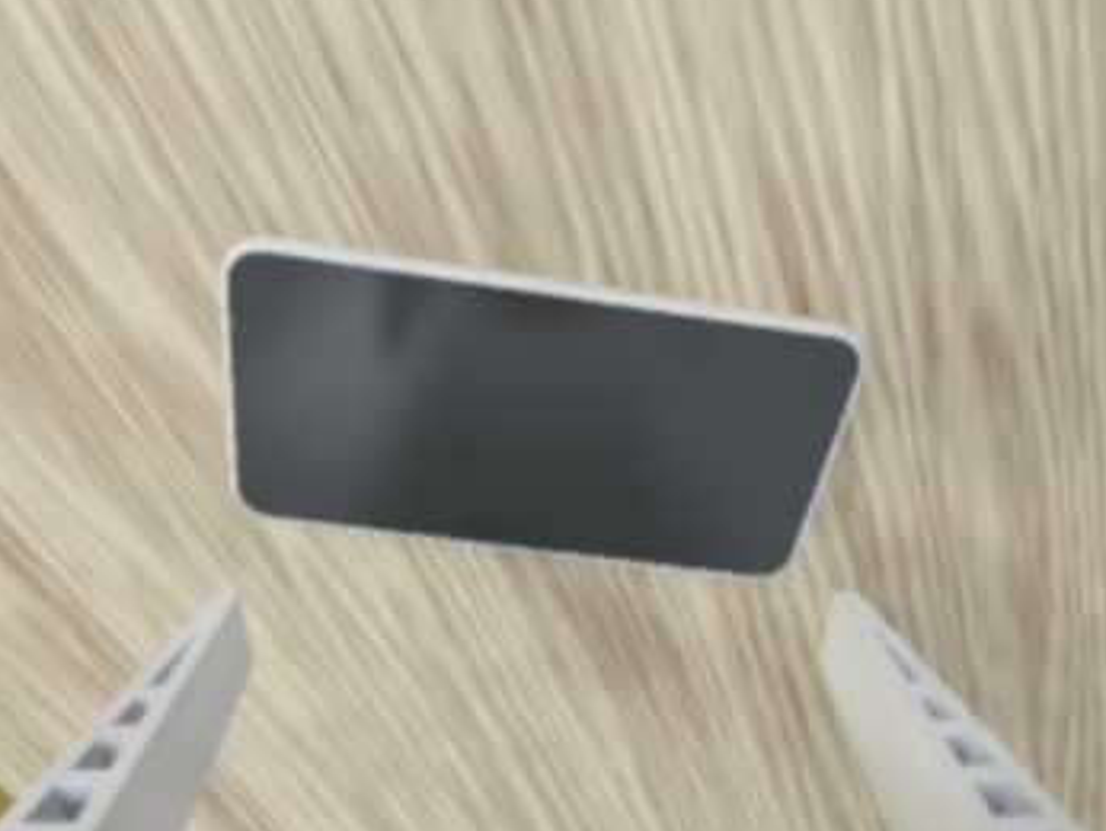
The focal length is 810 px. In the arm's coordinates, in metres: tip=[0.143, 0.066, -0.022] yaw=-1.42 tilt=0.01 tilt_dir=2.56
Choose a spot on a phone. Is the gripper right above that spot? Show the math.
Phone: pixel (525, 410)
Spot straight below the gripper: (541, 439)
Gap right in the picture ≈ -0.004 m
Gap up in the picture ≈ 0.009 m
Picture right, in the arm's axes = (cos(yaw), sin(yaw)) = (cos(-1.42), sin(-1.42)) = (0.150, -0.989)
Picture up, in the arm's axes = (-sin(yaw), cos(yaw)) = (0.989, 0.150)
Move = gap right · picture right + gap up · picture up = -0.004 · (0.150, -0.989) + 0.009 · (0.989, 0.150) = (0.008, 0.005) m
Goal = tip + move = (0.143, 0.066) + (0.008, 0.005) = (0.151, 0.071) m
Distance to move = √(0.008² + 0.005²) = 0.009 m
Lined up (within 0.02 m)? 0.009 < 0.02, so yes
